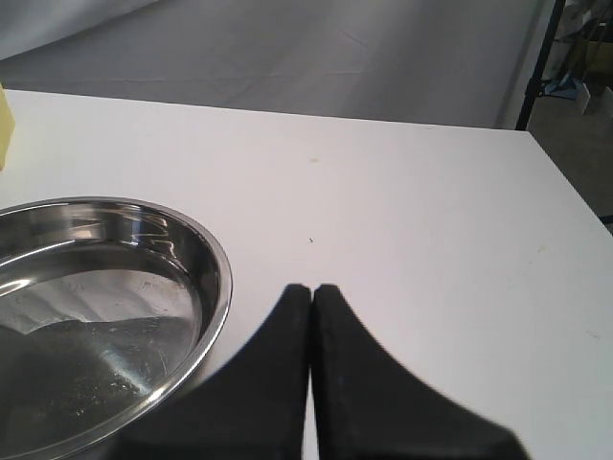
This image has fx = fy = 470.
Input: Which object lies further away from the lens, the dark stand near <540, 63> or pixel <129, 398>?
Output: the dark stand near <540, 63>
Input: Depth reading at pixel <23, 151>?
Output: 52.2 cm
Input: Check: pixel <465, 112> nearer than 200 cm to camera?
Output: yes
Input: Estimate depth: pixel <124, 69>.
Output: 106.5 cm
